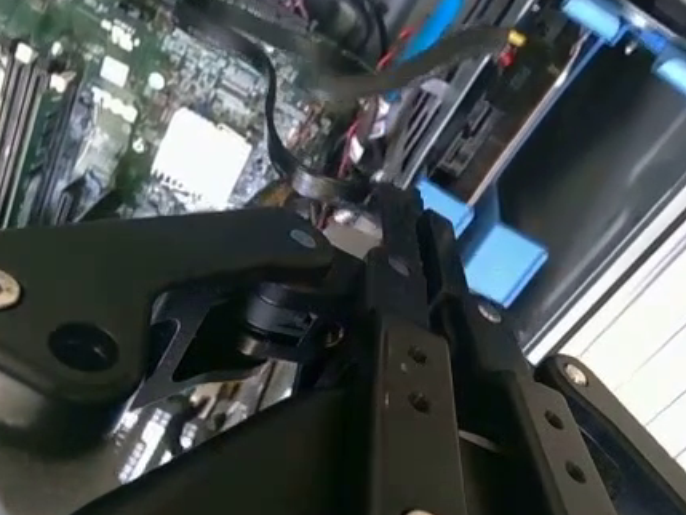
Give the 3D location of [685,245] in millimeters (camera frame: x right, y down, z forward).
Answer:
(203, -7, 362)

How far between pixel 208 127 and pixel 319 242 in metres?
0.254

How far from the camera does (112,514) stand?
6.3 cm

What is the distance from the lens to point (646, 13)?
0.549 ft

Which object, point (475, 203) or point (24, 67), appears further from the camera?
point (24, 67)

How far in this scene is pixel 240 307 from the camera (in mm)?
108

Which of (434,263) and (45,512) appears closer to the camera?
(45,512)

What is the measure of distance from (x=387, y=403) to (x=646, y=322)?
14.37 inches

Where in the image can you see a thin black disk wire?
(438, 51)

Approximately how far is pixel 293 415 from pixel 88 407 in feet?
0.085

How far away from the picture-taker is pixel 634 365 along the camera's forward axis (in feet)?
1.348

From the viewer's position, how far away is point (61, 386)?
67mm

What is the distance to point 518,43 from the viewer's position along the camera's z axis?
0.180 meters

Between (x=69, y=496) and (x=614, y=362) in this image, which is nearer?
(x=69, y=496)

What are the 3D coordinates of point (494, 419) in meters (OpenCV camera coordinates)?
(0.024, 0.025, 0.098)

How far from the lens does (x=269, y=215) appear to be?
0.375ft

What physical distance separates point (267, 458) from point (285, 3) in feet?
0.912

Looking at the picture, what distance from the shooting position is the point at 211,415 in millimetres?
420
